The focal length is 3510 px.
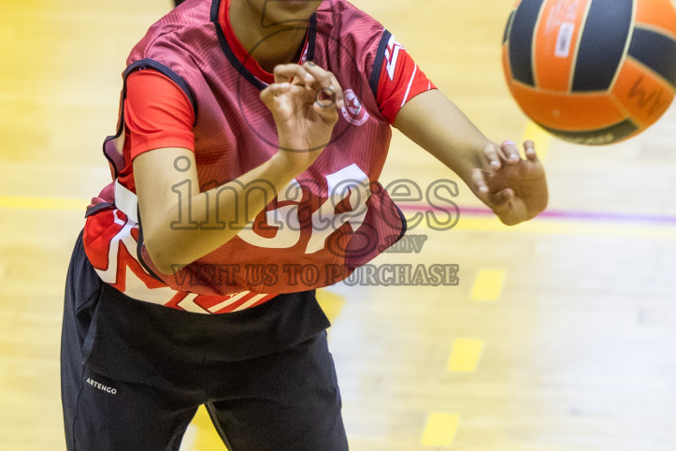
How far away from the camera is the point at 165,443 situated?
21.1 ft

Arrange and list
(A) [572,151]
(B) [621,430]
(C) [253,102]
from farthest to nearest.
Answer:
(A) [572,151] → (B) [621,430] → (C) [253,102]

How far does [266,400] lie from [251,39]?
2.46 ft

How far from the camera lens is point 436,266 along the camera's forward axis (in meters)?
10.6

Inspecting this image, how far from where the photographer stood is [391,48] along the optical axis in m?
6.17

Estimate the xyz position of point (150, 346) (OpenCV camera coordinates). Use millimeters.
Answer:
(-338, 218, 6321)

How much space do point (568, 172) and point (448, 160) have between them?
18.2 feet

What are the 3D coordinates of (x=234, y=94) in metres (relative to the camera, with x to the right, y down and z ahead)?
(-0.18, -0.22, 5.99)

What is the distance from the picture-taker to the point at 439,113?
6049mm

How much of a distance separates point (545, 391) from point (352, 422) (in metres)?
0.57

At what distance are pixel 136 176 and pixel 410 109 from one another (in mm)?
593

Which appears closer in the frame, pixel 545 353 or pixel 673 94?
pixel 673 94

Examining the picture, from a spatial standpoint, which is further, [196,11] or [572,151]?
[572,151]

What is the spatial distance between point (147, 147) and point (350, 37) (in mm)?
604

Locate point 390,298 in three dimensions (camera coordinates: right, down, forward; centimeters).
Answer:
(16, 22, 1043)

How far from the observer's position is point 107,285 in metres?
6.45

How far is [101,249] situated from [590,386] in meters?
3.62

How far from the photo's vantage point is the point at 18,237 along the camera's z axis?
1092 centimetres

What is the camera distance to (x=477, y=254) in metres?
10.8

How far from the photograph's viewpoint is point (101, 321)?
642cm

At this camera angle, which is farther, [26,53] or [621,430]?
[26,53]

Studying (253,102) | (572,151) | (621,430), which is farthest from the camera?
(572,151)

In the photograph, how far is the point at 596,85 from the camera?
6351mm
